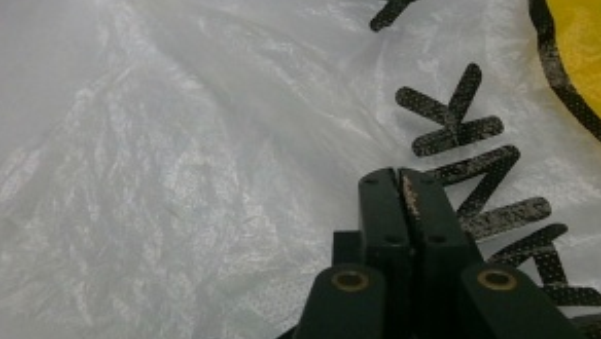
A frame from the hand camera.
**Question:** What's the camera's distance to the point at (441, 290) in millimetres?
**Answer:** 73

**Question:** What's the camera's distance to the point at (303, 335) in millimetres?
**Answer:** 58

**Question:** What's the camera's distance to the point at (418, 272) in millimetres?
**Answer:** 75

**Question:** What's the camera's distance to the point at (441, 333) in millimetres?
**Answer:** 74

